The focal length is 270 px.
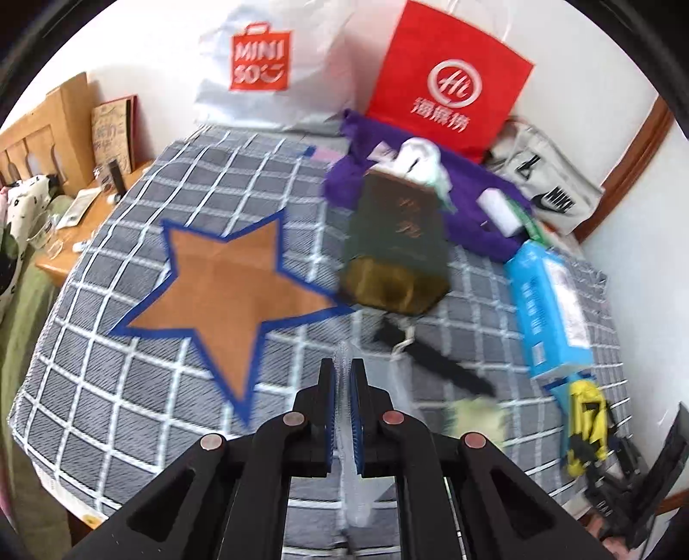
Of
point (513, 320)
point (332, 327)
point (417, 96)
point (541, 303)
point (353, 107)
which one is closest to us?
point (332, 327)

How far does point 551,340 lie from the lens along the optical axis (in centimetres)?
20.7

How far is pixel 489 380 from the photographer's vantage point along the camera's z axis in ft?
0.712

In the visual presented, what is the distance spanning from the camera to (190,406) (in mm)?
150

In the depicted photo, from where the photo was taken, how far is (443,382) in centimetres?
20.5

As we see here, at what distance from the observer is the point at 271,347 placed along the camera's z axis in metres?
0.186

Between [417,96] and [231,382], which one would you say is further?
[417,96]

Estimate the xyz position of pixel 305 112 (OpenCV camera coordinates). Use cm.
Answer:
(-5.0, -26.4, 30.4)

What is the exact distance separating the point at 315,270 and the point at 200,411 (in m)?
0.147

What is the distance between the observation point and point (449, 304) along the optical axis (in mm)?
249

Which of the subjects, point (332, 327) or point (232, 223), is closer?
point (332, 327)

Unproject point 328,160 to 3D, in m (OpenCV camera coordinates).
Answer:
(-0.016, -0.189, 0.325)

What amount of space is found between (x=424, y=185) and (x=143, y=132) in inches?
27.64

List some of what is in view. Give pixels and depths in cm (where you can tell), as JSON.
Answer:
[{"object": "brown star mat", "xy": [228, 284], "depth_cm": 20.1}, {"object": "clear plastic bag", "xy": [350, 452]}, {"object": "checked cloth", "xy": [108, 409]}]

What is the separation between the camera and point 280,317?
0.656 ft

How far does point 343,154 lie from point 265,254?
0.728 ft

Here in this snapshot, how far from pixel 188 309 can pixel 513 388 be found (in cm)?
30.7

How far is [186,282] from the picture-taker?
0.631 ft
